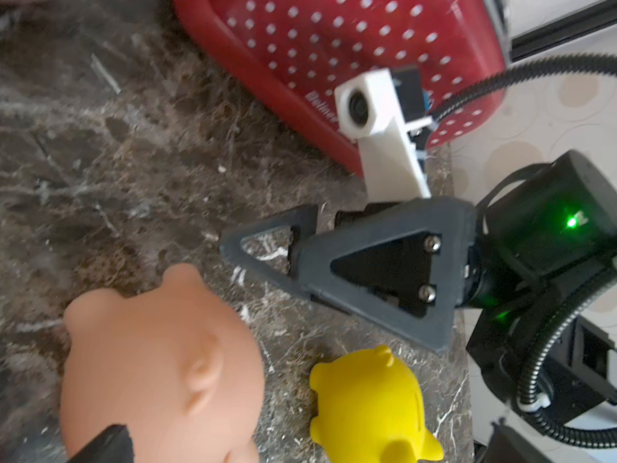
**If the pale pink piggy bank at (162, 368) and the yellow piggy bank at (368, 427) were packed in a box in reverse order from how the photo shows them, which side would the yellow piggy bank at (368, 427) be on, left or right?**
left

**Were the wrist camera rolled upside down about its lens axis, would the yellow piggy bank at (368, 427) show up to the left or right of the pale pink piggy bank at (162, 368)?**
left

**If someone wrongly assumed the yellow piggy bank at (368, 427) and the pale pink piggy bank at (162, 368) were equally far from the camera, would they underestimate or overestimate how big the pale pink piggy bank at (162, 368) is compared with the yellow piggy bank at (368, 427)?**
overestimate

